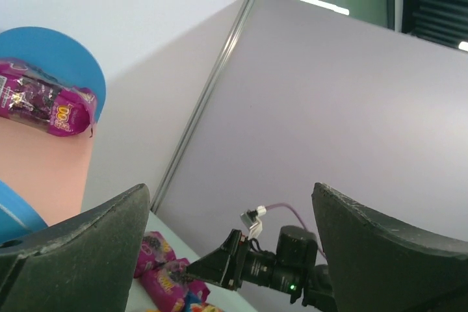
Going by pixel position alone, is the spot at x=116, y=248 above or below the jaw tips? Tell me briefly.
The spot at x=116, y=248 appears below the jaw tips in the image.
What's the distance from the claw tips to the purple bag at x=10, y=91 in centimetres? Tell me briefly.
The separation between the fingertips and the purple bag at x=10, y=91 measures 39.8 cm.
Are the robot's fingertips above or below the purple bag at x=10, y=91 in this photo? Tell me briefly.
The robot's fingertips appear below the purple bag at x=10, y=91 in the photo.
